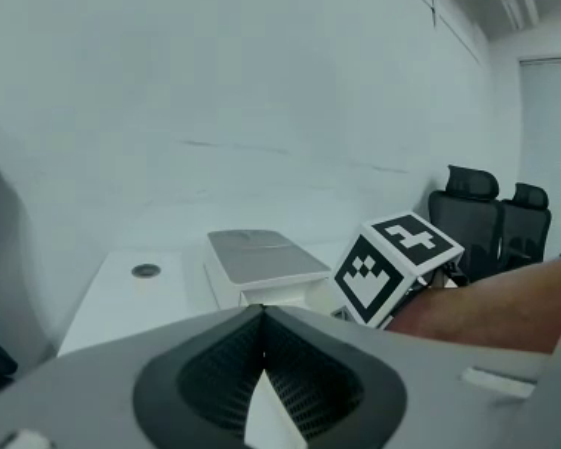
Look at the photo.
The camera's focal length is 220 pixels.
Prompt: Of pixel <65, 141> and pixel <432, 303>, which lies nearer to the camera?
Response: Pixel <432, 303>

Prompt: Of pixel <64, 166> and pixel <246, 45>, which lies nearer to the camera?
Response: Pixel <64, 166>

Prompt: Of pixel <339, 34> and pixel <129, 25>, which lies nearer to the camera?
Response: Pixel <129, 25>

